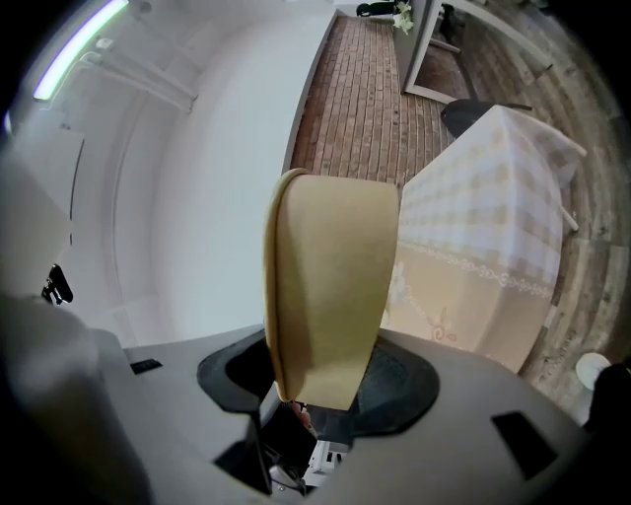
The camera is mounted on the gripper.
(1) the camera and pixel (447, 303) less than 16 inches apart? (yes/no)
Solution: Yes.
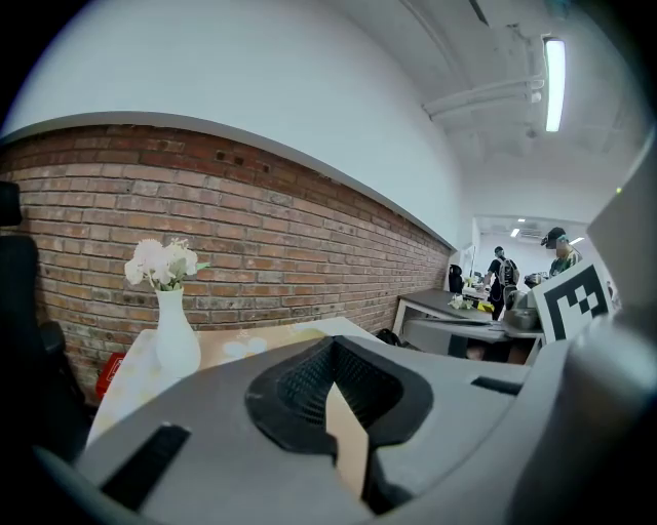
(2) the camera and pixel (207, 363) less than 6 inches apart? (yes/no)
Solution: No.
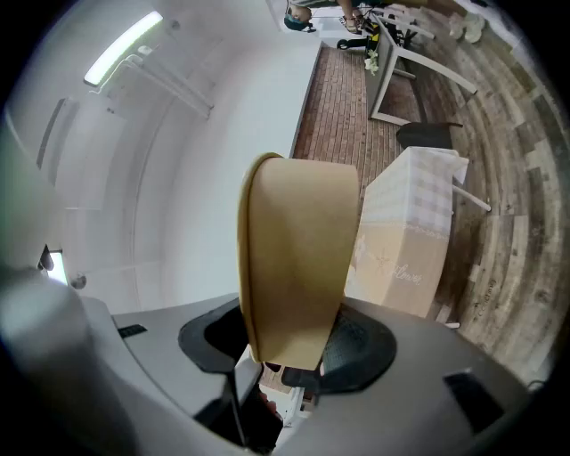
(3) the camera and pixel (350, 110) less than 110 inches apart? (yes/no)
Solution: Yes.
